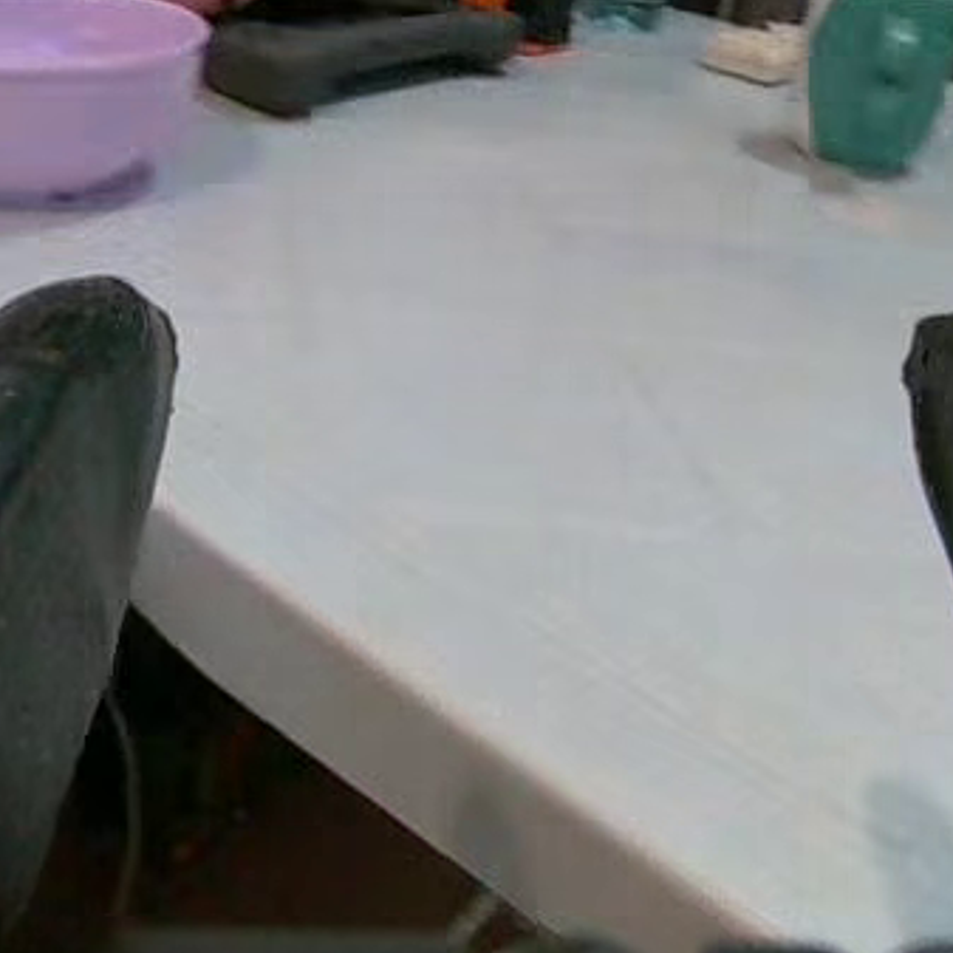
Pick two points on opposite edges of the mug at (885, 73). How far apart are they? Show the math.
Physical span ≈ 7.0 cm
Edge pixels: (807, 54), (944, 89)
Span in the image = √((944 - 807)² + (89 - 54)²) = 141 px
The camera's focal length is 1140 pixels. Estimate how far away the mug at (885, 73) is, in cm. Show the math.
Depth = focal length × physical span / span in the image = 1140 × 7.0 / 141 = 56.6 cm
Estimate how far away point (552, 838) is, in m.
0.223
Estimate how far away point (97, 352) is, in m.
0.081
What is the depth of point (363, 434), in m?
0.328
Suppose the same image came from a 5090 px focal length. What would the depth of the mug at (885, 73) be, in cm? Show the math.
Depth = focal length × physical span / span in the image = 5090 × 7.0 / 141 = 252.7 cm
